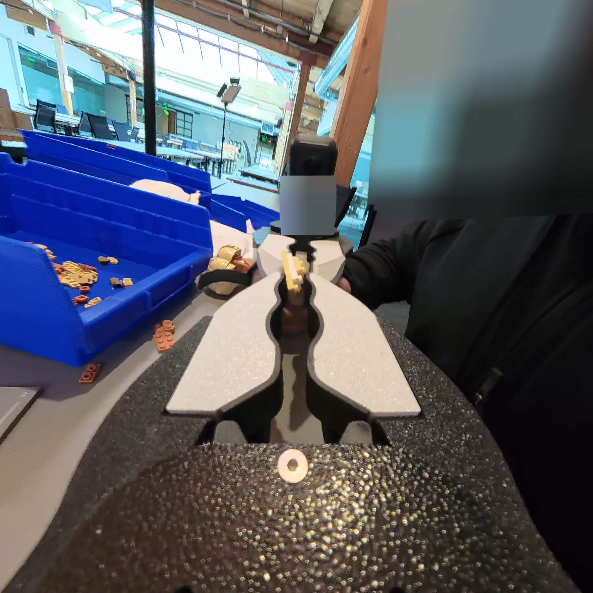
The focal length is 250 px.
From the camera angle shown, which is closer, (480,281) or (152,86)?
(480,281)

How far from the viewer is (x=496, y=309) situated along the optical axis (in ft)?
0.698

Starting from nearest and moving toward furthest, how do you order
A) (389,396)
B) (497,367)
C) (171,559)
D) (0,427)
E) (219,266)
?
1. (171,559)
2. (389,396)
3. (0,427)
4. (497,367)
5. (219,266)

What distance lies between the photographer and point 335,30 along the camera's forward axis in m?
4.500

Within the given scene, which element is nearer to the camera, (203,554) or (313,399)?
(203,554)

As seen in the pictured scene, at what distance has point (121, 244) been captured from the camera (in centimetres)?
35.1

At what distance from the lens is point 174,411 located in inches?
2.46

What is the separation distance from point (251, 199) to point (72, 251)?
163.8 centimetres

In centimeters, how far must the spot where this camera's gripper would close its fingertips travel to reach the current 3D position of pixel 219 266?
20.8

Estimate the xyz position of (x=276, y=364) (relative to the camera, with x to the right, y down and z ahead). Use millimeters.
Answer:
(-6, 21, 75)

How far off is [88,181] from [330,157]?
1.053ft

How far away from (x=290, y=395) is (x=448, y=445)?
0.586 feet

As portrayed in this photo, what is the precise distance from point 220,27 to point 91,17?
2.348 m

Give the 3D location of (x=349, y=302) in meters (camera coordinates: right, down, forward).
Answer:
(0.022, 0.002, 0.102)

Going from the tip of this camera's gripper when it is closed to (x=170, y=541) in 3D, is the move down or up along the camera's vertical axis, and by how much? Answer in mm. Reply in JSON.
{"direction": "down", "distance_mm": 50}

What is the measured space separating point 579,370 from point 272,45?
659.0 cm

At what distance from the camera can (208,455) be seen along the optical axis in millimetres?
50

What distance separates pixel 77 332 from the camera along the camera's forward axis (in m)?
0.168

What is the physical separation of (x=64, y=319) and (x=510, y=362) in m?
0.319

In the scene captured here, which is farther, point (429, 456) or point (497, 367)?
point (497, 367)

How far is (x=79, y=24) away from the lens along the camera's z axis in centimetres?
456.1

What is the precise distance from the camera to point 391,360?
77 millimetres

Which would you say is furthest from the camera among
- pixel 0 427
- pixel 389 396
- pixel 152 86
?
pixel 152 86

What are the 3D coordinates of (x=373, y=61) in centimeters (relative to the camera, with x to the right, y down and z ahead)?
(40.4, -123.9, 131.1)

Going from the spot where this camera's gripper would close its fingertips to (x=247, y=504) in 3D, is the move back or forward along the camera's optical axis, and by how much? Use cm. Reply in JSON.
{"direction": "back", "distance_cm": 9.9}

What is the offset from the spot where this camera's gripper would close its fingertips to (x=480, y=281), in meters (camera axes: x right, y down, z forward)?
(0.175, -0.003, 0.093)

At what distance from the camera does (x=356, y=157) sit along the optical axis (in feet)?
5.004
